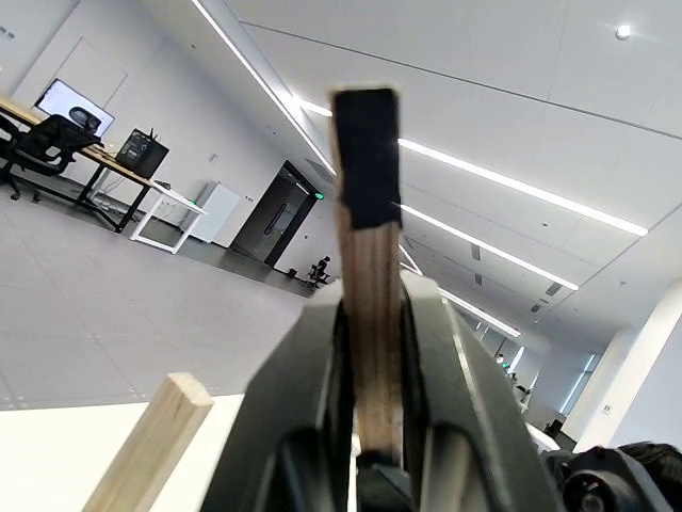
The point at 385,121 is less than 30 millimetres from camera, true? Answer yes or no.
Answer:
no
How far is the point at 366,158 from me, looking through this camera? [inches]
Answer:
2.6 inches
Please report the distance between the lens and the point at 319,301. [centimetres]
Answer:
7.9 centimetres
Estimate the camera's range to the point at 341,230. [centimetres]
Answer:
6.8 centimetres
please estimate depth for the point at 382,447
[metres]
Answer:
0.095 metres
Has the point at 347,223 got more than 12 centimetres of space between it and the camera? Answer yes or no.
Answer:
no
